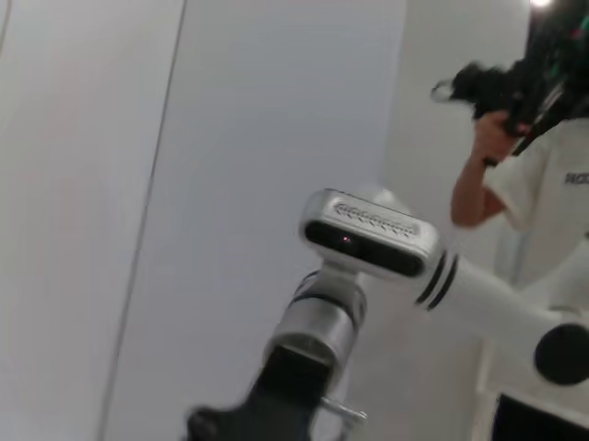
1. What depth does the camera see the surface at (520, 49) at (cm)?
Approx. 195.3 centimeters.
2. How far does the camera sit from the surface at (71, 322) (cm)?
Approx. 79.5 centimeters.
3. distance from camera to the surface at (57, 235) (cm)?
Approx. 73.6 centimeters.
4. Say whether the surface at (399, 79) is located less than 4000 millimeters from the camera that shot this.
Yes.
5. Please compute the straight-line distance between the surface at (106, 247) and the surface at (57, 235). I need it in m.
Approx. 0.128 meters.
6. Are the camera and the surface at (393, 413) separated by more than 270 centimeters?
No.
